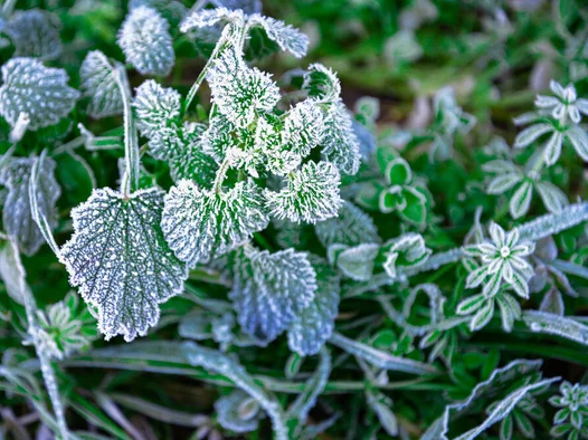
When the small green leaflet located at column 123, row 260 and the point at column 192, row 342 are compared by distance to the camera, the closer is the small green leaflet located at column 123, row 260.
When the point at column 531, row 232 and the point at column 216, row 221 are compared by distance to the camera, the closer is the point at column 216, row 221.
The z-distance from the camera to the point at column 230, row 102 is 25.8cm.
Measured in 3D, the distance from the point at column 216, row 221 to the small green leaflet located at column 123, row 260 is 2.7cm.
